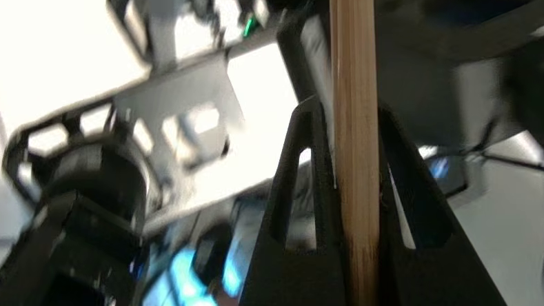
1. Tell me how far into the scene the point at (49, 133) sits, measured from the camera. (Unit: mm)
Maybe 432 millimeters.
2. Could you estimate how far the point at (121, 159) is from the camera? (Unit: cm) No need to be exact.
41 centimeters or so.
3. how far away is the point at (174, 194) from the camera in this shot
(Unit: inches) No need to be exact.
19 inches.
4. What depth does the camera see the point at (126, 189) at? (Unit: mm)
Its depth is about 385 millimeters.
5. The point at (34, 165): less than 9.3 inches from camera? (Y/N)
N
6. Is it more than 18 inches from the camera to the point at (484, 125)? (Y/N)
N
